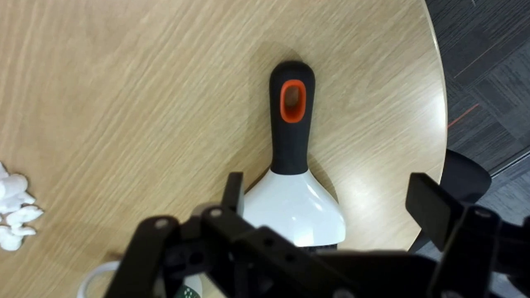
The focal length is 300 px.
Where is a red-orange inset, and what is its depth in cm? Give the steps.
Location: (293, 112)
Endpoints: (292, 123), (293, 79)
Apparent span = √((293 - 292)² + (123 - 79)²) = 44 px
Actual span ≈ 3.5 cm
Distance from the camera = focal length · actual span / apparent span = 300 · 3.5 / 44 = 23.9 cm
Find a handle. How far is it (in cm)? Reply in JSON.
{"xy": [291, 83], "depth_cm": 23.7}
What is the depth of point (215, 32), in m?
0.232
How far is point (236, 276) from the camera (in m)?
0.098
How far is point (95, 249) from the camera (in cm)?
40.1
